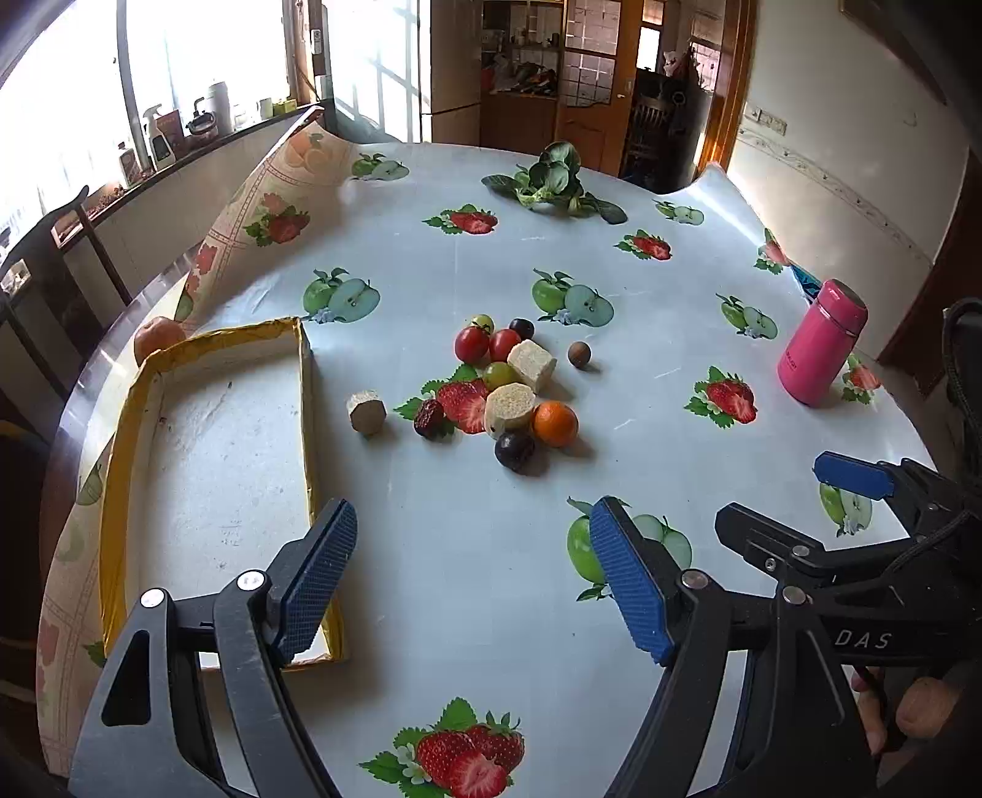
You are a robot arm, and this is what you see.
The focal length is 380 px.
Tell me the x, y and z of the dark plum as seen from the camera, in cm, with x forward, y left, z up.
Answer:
(26.4, -2.9, -3.3)
